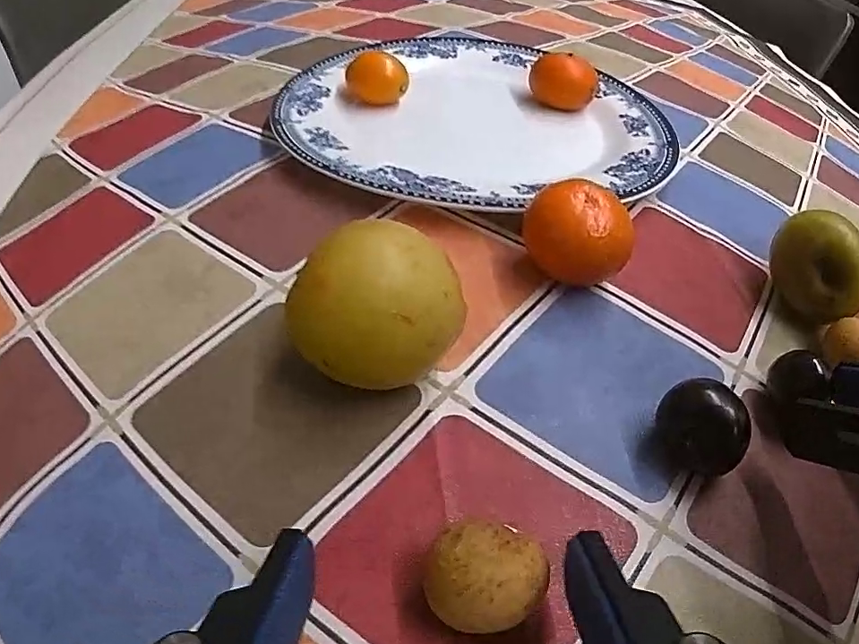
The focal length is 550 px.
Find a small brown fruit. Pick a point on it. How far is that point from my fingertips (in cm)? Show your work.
Where the fingertips would meet: at (437, 545), depth ≈ 13.1 cm
Small brown fruit: at (487, 577), depth ≈ 11.2 cm
Ahead = object depth − fingertip depth = 11.2 − 13.1 = -1.9 cm
Right of the fingertips ≈ 1.1 cm
Down from the fingertips ≈ 0.2 cm
Distance = √(ahead² + right² + down²) = √((-1.9)² + 1.1² + 0.2²) = 2.2 cm
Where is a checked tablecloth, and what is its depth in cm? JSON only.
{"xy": [159, 296], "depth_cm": 18.6}
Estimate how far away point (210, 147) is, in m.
0.250
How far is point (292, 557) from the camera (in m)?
0.105
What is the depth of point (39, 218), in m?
0.216
